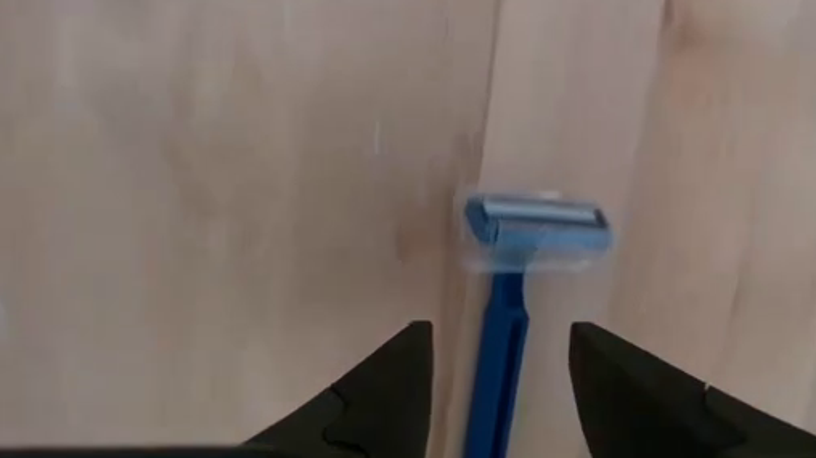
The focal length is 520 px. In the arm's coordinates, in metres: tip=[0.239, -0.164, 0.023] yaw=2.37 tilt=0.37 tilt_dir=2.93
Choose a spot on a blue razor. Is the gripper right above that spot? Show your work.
Blue razor: at (513, 286)
Where the gripper would land: (455, 311)
Gap right in the image ≈ 0.016 m
Gap up in the image ≈ 0.005 m
Image right, in the arm's axes = (cos(yaw), sin(yaw)) = (cos(2.37), sin(2.37)) = (-0.717, 0.697)
Image up, in the arm's axes = (-sin(yaw), cos(yaw)) = (-0.697, -0.717)
Move = gap right · image right + gap up · image up = 0.016 · (-0.717, 0.697) + 0.005 · (-0.697, -0.717) = (-0.015, 0.008) m
New position = tip + move = (0.239, -0.164) + (-0.015, 0.008) = (0.224, -0.156) m
Length of the move = √((-0.015)² + 0.008²) = 0.017 m
Lined up (within 0.02 m)? 0.017 < 0.02, so yes
